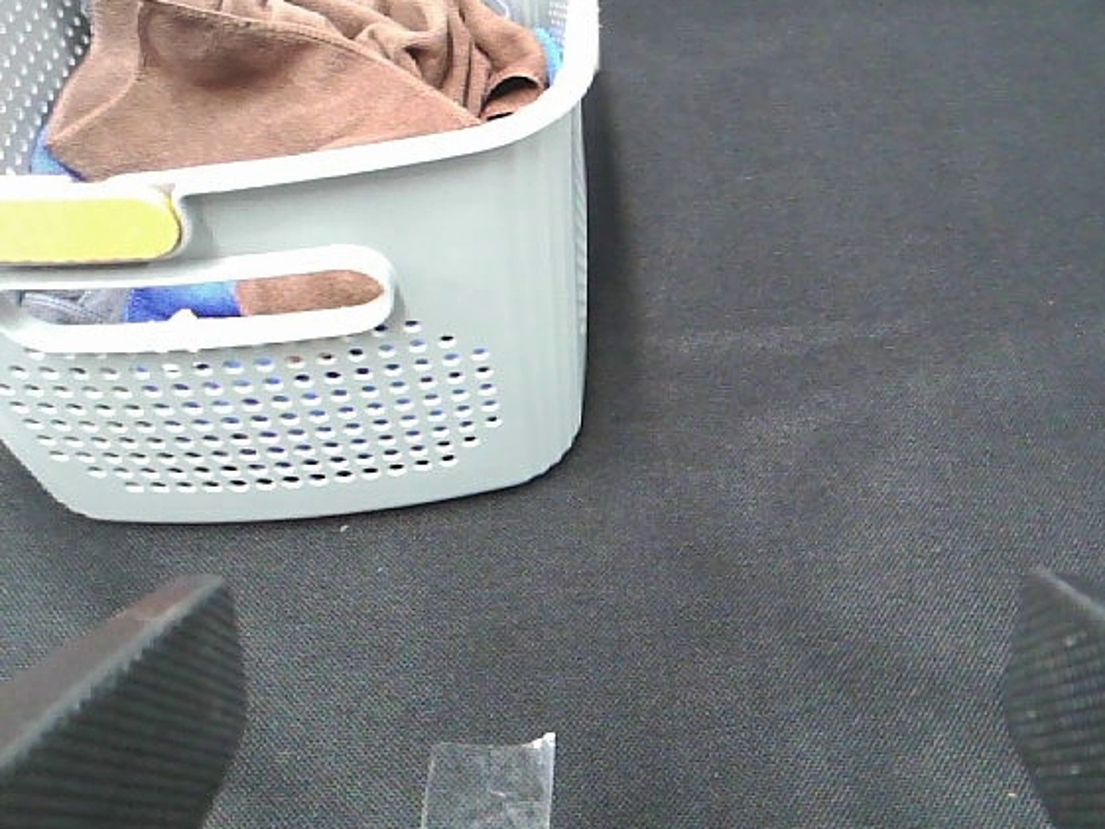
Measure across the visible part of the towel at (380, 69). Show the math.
Physical size ≈ 22.8 cm
Edge pixels: (77, 69), (544, 69)
Apparent size = 544 - 77 = 467 px
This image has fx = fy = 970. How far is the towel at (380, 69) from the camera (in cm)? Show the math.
Distance = focal length × physical size / apparent size = 970 × 22.8 / 467 = 47.4 cm
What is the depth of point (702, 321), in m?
0.490
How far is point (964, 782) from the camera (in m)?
0.345
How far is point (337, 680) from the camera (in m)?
0.371
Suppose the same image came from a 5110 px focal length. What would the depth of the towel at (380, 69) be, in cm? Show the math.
Distance = focal length × physical size / apparent size = 5110 × 22.8 / 467 = 249.5 cm
